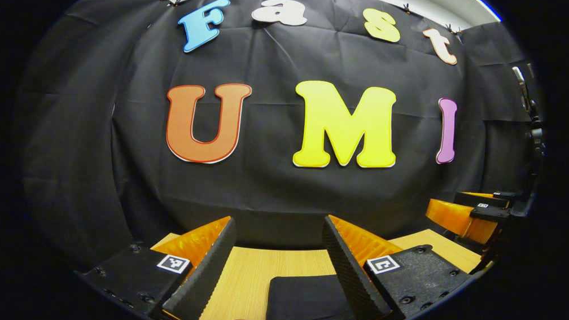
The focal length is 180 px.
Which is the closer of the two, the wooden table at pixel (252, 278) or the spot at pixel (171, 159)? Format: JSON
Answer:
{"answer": "wooden table at pixel (252, 278)"}
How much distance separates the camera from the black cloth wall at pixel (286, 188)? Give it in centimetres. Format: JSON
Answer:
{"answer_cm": 53.2}
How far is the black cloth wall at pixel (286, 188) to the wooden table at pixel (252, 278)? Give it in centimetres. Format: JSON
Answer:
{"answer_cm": 33.2}
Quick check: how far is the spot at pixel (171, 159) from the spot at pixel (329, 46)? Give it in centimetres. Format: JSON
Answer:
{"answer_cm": 72.5}
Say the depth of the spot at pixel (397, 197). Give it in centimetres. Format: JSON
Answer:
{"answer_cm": 53.0}
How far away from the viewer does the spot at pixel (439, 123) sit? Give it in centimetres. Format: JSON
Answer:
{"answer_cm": 48.9}
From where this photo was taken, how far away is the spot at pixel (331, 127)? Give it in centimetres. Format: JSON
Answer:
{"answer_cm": 52.2}
